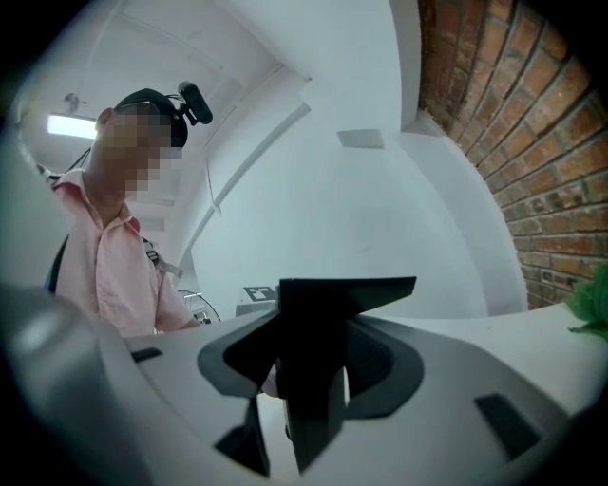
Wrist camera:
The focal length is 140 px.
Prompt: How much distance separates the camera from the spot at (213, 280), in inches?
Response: 54 in

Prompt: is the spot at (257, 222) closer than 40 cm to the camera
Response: no

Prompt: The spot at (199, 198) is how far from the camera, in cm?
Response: 148 cm

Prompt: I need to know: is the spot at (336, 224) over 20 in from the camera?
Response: yes

